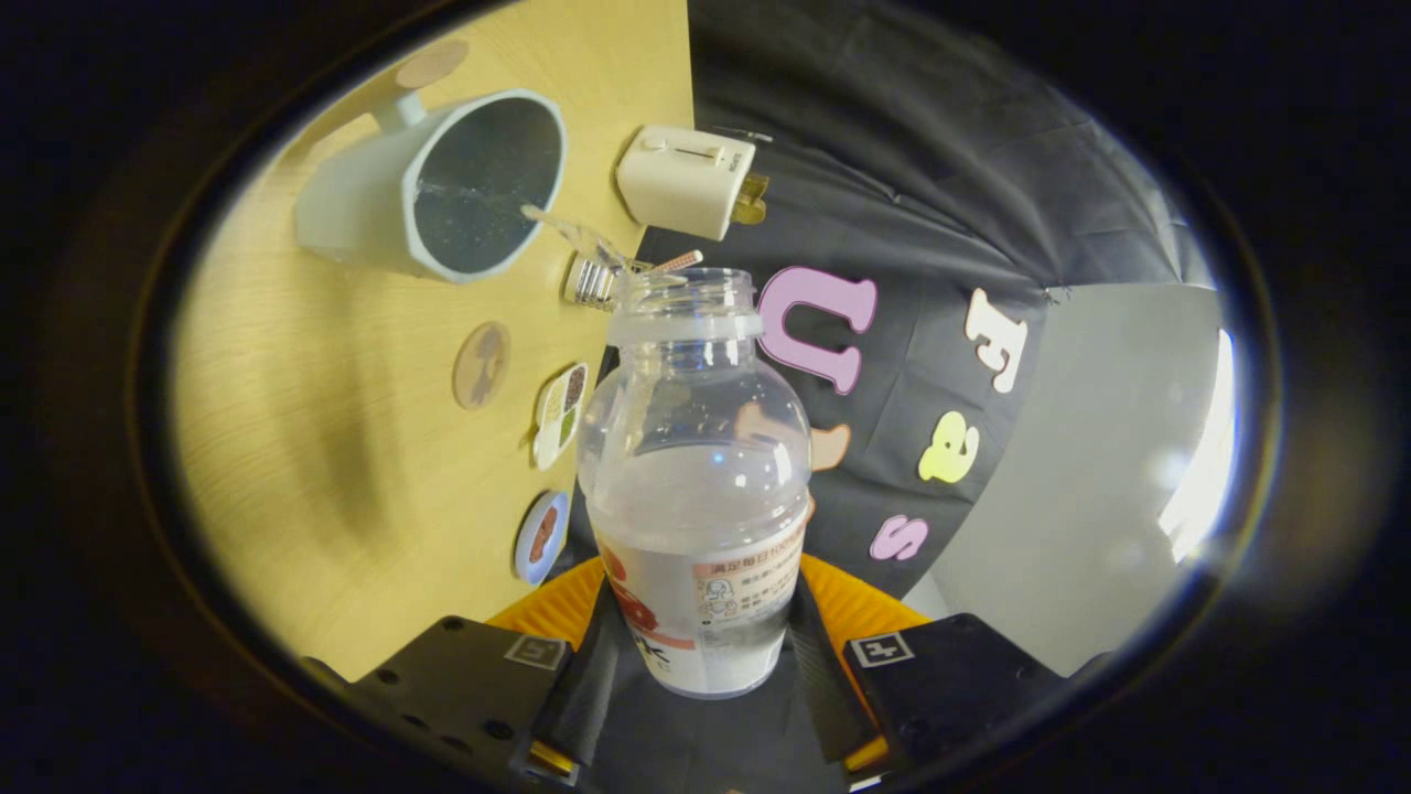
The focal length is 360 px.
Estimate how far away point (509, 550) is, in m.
0.422
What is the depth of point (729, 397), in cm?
8.7
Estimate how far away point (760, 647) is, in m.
0.102
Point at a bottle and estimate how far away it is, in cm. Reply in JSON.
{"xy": [692, 433], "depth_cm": 8.5}
